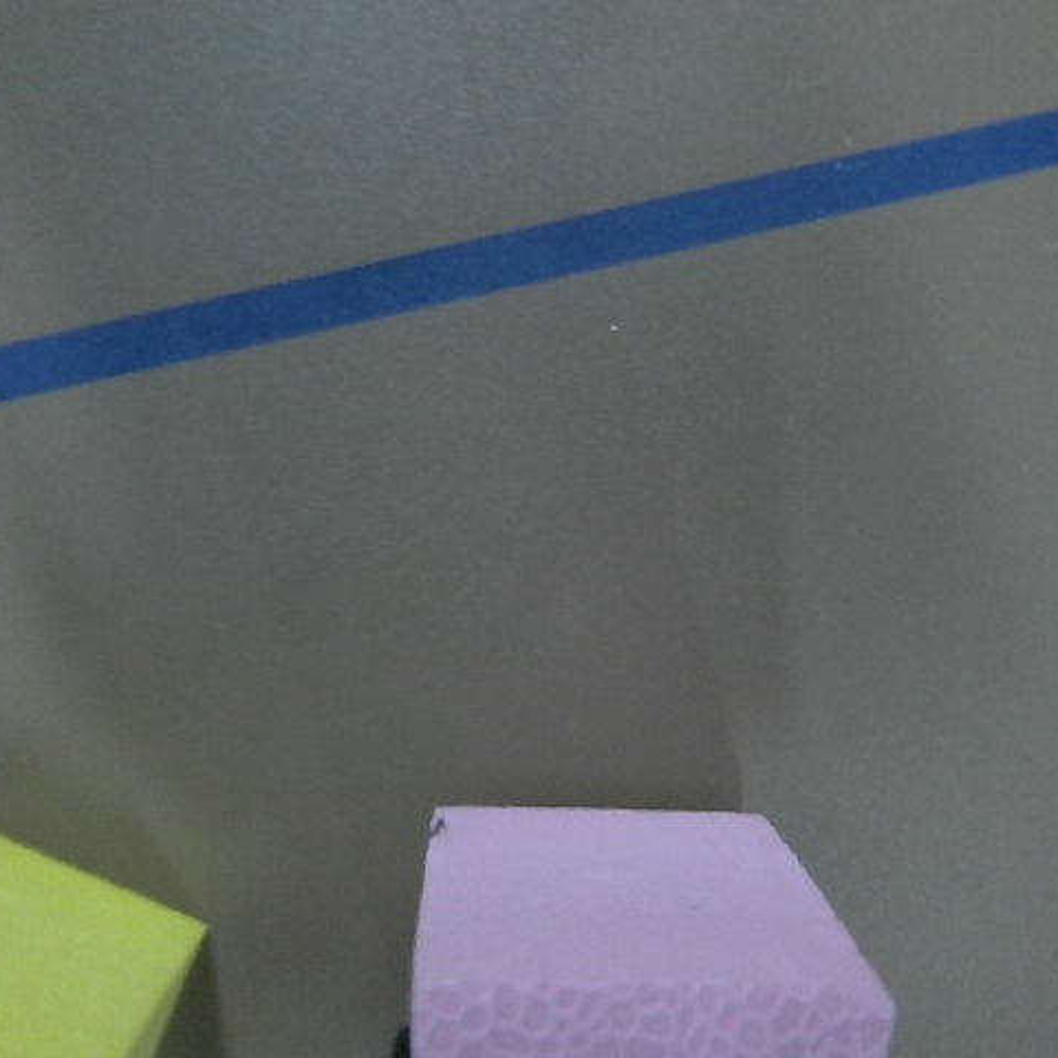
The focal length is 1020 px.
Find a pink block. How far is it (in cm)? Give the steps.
Pixel: (585, 931)
Edge pixels: (417, 932), (845, 932)
Span in pixels = 845 - 417 = 428 px
Physical span ≈ 5.9 cm
Distance from the camera = focal length · physical span / span in pixels = 1020 · 5.9 / 428 = 14.1 cm
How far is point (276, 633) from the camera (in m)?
0.191
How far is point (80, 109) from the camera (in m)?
0.183
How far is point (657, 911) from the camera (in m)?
0.145
